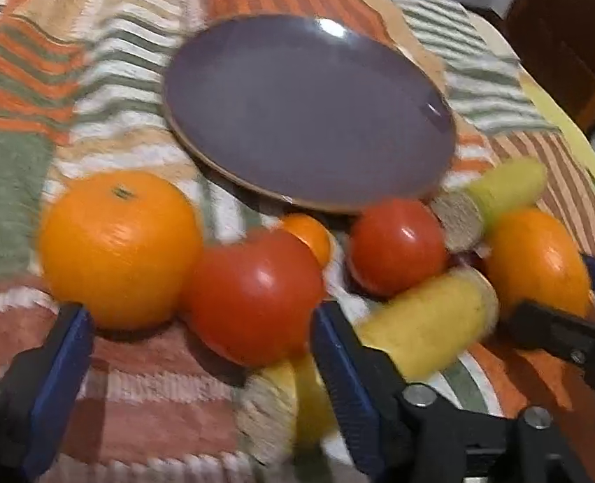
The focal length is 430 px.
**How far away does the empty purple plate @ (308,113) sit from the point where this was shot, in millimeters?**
About 266 mm

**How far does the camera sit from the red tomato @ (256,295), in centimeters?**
About 13.6 cm

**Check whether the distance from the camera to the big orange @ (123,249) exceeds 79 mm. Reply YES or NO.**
YES

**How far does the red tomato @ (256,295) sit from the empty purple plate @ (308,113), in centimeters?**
About 16.4 cm

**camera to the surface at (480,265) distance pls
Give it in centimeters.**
About 21.3 cm

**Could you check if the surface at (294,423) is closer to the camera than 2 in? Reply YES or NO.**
NO

